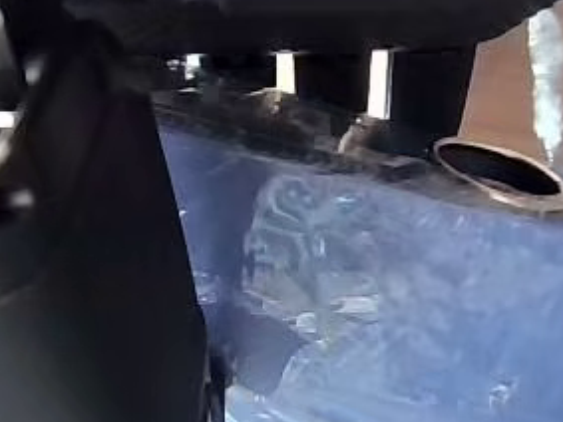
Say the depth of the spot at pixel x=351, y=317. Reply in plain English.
In camera coordinates, the spot at pixel x=351, y=317 has a depth of 9.3 centimetres.
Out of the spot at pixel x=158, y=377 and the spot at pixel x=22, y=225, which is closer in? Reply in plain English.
Looking at the spot at pixel x=158, y=377 and the spot at pixel x=22, y=225, what sits nearer the lens is the spot at pixel x=22, y=225.
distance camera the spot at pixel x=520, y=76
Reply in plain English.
The distance between the lens and the spot at pixel x=520, y=76 is 65.3 centimetres.
